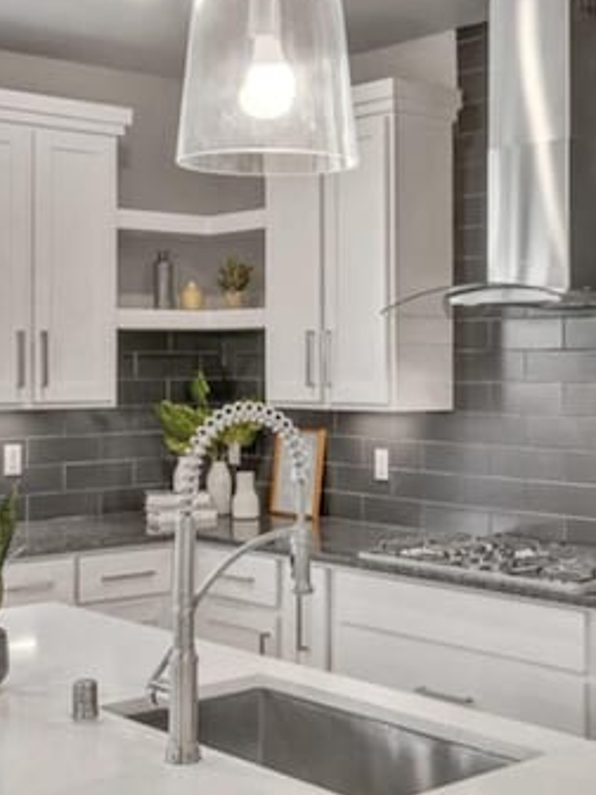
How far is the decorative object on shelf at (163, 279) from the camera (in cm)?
497.1
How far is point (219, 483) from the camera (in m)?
4.848
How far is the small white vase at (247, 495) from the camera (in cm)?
475.4
